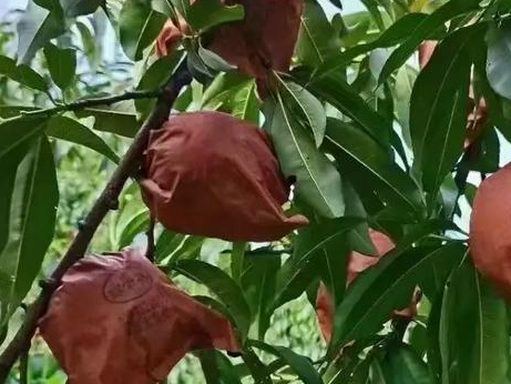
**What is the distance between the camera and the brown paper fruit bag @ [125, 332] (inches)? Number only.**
45

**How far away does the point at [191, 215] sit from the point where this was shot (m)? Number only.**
1.15

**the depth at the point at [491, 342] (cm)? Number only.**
125

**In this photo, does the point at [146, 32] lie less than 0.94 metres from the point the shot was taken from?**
No

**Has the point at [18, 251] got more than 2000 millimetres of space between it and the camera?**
No

